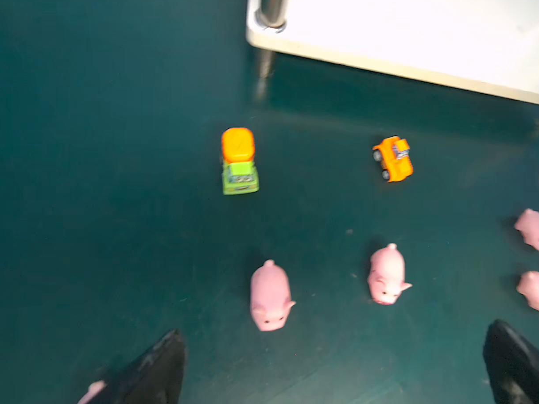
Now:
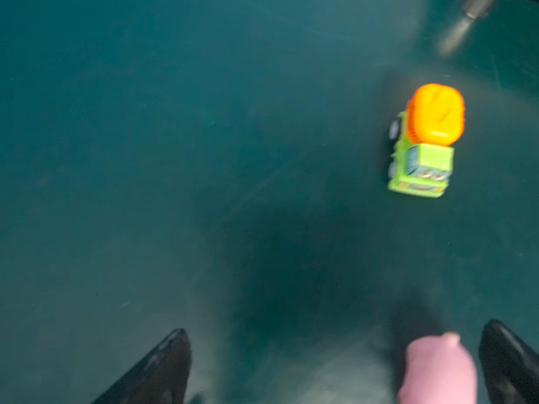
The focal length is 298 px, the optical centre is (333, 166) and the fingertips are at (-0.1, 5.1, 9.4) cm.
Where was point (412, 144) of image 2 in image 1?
[227, 164]
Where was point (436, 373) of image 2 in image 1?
[262, 282]
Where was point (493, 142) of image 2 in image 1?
[289, 149]
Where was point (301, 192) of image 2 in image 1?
[166, 212]
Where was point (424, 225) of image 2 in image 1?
[251, 209]
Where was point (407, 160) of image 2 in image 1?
[227, 175]
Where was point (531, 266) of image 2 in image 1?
[320, 214]
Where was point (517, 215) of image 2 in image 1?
[308, 188]
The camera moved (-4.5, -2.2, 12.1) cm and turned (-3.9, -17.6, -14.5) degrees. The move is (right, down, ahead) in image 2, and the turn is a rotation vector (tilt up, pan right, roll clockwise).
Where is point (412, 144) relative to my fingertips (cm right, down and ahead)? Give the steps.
Match in image 1: (227, 164)
Lens distortion: small
With the camera's turn undone = (227, 164) rotated by (3.9, 17.6, 14.5) degrees = (328, 130)
Shift in x = 328 - 412 = -84 px
Pixels from centre = 328 - 333 = -5 px
Depth = (focal length * move right - pixels from centre * move ahead) / shift = (298 * (-4.5) - (-5) * 12.1) / (-84) = (-1341 - (-60.5)) / (-84) = -1280.5 / (-84) = 15.2 cm
Right of the camera = (x - centre x) * depth / focal length = (412 - 333) * 15.2 / 298 = 4.0 cm
Down from the camera = (y - centre y) * depth / focal length = (144 - 166) * 15.2 / 298 = -1.1 cm
From the fingertips = (right, down, depth) - fingertips = (4.0, -1.1, 15.2) - (-0.1, 5.1, 9.4) = (4.1, -6.2, 5.8) cm
Between the fingers? no
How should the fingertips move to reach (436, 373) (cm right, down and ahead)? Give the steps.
Match in image 1: (262, 282)
Lens distortion: small
With the camera's turn undone = (262, 282) rotated by (3.9, 17.6, 14.5) degrees = (332, 247)
Shift in y = 247 - 373 = -126 px
Pixels from centre = 247 - 166 = 81 px
Depth = (focal length * move down - pixels from centre * move ahead) / shift = (298 * (-2.2) - 81 * 12.1) / (-126) = (-655.6 - 980.1) / (-126) = -1635.7 / (-126) = 13.0 cm
Right of the camera ~ 4.5 cm
Down from the camera ~ 8.4 cm
From the fingertips = (right, down, depth) - fingertips = (4.5, 8.4, 13.0) - (-0.1, 5.1, 9.4) = (4.6, 3.3, 3.6) cm
Between the fingers? no
